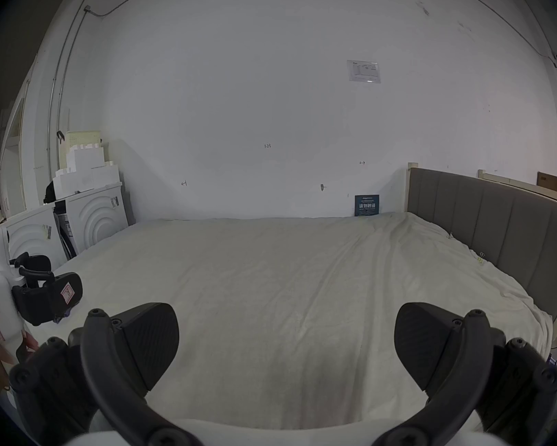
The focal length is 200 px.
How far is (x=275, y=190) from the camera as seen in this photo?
126.2 cm

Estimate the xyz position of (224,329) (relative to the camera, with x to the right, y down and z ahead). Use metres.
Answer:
(-0.129, 0.254, 0.411)

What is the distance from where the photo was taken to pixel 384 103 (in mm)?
996

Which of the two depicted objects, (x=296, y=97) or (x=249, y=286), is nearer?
(x=249, y=286)

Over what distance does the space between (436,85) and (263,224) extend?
5.320ft

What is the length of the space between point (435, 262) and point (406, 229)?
318 mm

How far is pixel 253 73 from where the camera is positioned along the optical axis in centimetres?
102.6

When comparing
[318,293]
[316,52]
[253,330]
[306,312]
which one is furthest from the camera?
[316,52]

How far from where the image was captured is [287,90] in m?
1.049

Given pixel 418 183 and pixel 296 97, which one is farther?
pixel 296 97

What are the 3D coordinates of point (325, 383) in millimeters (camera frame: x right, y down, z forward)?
(81, 292, 270)

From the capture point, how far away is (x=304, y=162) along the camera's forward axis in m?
1.190

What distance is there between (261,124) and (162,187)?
0.901 metres

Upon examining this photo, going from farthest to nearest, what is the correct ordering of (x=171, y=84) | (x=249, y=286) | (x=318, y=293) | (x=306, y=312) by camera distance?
(x=171, y=84) > (x=249, y=286) > (x=318, y=293) > (x=306, y=312)

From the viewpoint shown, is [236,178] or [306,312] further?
[236,178]

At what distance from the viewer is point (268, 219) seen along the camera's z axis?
122.3cm

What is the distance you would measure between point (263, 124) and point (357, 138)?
610 mm

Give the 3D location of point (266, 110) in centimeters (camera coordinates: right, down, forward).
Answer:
(-8.1, -71.1, 110.5)

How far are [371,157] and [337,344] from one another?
1.143 meters

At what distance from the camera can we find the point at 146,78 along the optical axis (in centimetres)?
105.7

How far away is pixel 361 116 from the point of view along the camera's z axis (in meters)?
1.052

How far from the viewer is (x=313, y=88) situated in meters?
1.027

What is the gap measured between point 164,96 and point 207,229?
1081 mm
